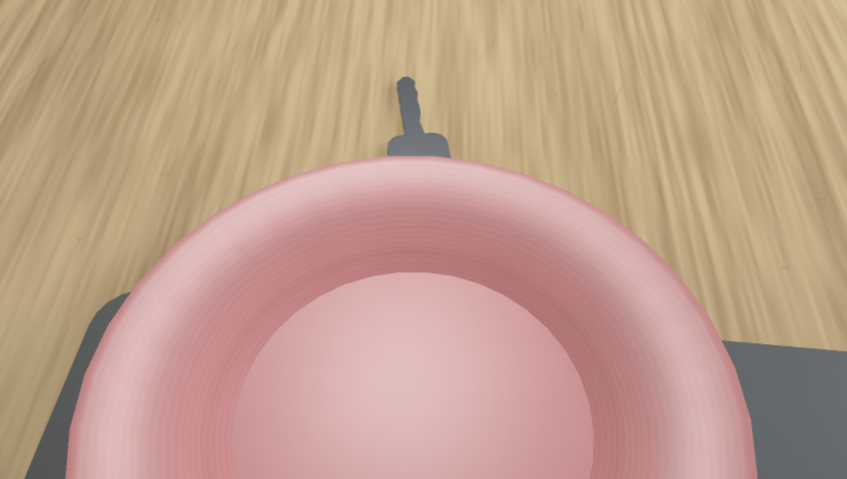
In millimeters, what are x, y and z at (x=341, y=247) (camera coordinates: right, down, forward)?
(-26, 3, 240)

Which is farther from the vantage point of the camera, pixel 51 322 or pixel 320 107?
pixel 320 107

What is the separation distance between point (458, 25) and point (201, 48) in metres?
0.108

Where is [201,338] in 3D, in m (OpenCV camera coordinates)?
(-0.063, 0.028, 0.217)

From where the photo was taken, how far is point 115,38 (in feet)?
1.040

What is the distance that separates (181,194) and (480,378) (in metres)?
0.124

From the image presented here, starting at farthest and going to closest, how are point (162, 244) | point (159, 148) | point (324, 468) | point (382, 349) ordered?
point (159, 148)
point (162, 244)
point (382, 349)
point (324, 468)

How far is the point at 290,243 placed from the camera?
0.237 m

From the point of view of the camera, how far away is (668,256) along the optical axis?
0.253 m

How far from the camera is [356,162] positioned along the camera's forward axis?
0.251m

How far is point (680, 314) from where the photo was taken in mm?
218

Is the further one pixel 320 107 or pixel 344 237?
pixel 320 107

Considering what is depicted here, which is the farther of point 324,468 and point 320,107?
point 320,107

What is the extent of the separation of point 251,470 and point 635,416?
4.06 inches

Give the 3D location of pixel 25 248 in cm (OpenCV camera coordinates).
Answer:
(-13.0, 0.3, 25.0)

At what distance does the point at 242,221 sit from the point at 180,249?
0.021m

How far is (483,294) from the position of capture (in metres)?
0.236

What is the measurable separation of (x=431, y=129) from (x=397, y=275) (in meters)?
0.072

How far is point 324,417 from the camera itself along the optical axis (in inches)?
8.27

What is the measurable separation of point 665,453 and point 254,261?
12.8cm

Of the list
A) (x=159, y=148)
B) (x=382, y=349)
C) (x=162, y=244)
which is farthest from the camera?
(x=159, y=148)

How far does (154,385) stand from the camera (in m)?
0.206

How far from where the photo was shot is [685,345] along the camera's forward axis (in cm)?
21.3
